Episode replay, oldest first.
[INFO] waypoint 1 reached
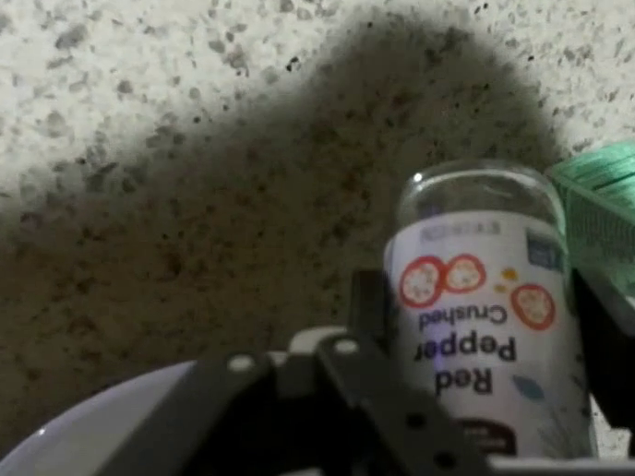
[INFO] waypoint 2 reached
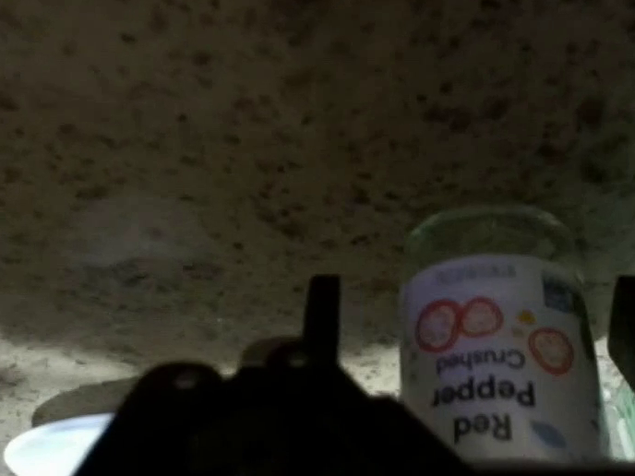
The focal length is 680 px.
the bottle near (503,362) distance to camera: 138 millimeters
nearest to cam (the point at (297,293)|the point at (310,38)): the point at (310,38)
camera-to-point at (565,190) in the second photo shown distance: 162 millimeters
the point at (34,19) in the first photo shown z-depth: 204 millimeters
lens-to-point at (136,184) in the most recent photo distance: 171 millimeters
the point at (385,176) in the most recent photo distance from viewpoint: 162 millimeters
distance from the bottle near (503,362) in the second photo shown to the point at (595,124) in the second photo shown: 55 millimeters
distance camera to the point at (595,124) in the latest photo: 143 millimeters
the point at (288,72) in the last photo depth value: 137 millimeters
